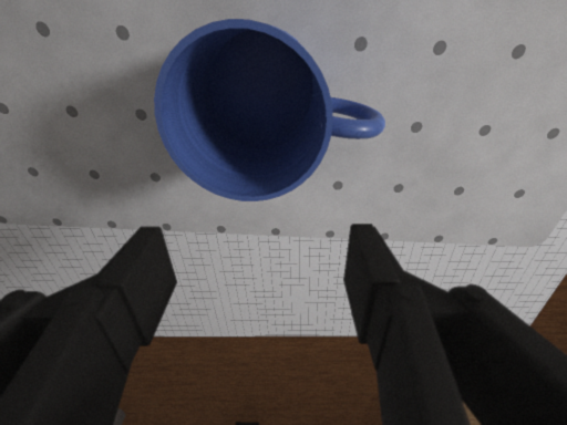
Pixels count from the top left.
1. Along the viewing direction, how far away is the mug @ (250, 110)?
21.5 centimetres
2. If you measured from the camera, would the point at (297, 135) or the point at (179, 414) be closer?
The point at (297, 135)
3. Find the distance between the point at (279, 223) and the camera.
27.6 centimetres
